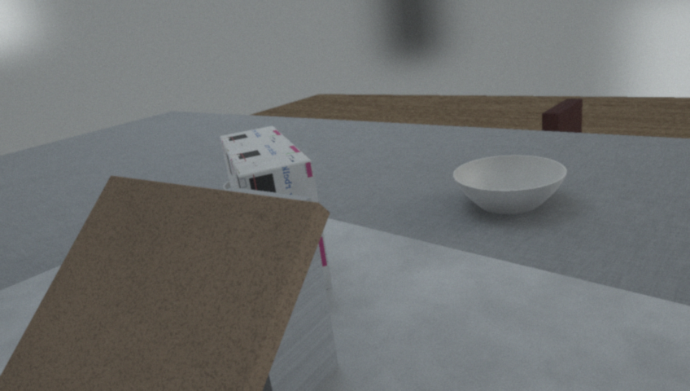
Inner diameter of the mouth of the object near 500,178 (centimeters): 8.5
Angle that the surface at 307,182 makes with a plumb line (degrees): 0
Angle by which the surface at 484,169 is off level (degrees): 58
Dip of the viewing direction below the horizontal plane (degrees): 20
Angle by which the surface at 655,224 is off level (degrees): 0
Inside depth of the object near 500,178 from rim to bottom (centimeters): 2.4
